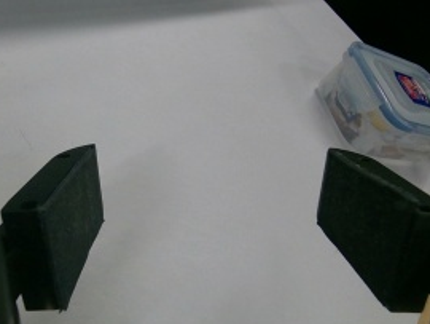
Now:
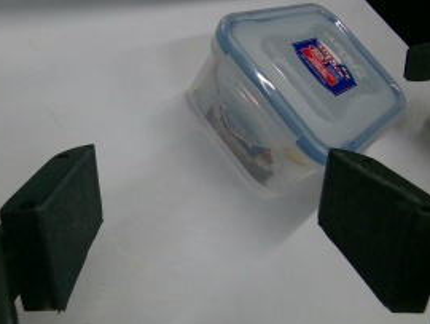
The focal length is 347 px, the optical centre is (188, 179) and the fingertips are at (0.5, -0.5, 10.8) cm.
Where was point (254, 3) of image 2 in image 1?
[225, 21]
